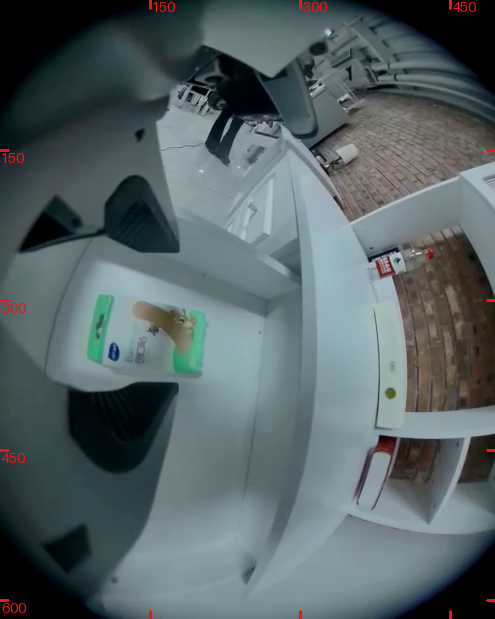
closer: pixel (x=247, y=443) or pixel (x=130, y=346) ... pixel (x=130, y=346)
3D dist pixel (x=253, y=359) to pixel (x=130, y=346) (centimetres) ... 17.0
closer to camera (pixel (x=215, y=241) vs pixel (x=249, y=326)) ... pixel (x=215, y=241)
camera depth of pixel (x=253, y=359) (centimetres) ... 22.6
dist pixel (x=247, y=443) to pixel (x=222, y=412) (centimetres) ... 7.7
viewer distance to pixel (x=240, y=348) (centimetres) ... 21.4
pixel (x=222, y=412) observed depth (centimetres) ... 17.5
